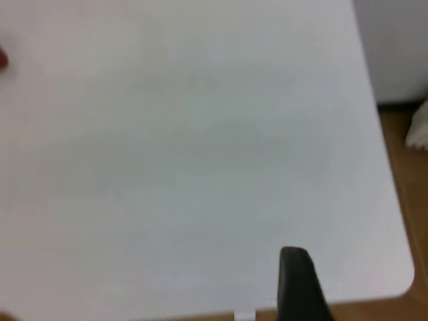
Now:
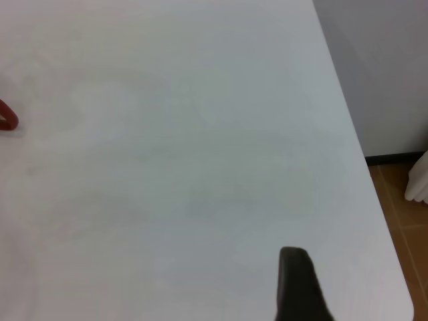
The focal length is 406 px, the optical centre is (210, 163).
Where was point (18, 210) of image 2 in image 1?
[12, 156]
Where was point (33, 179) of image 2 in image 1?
[26, 124]
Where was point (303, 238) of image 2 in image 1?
[307, 195]
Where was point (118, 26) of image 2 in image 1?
out of view
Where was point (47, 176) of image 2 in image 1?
[41, 121]
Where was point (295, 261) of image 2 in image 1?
on the gripper
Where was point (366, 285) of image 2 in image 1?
[367, 244]
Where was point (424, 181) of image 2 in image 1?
[426, 131]
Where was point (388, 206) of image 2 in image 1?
[387, 154]
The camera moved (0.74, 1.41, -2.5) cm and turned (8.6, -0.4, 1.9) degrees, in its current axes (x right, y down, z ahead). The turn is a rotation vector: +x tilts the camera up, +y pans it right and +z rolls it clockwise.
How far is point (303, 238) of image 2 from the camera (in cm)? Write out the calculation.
Match in image 1: (307, 195)
Lens distortion: small
Corrected for the turn = (307, 195) rotated by (-8.6, 0.4, -1.9) degrees = (314, 254)
Disparity in y = 254 - 238 = 16 px
Pixels from centre = 254 - 163 = 91 px
Depth = (focal length · move down - pixels from centre · move ahead) / disparity = (406 · 1.41 - 91 · (-2.5)) / 16 = (572.46 - (-227.5)) / 16 = 799.96 / 16 = 50.0 cm
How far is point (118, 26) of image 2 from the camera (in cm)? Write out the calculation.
Match in image 1: out of view, so can't triangulate
Estimated depth ≈ 66.2 cm
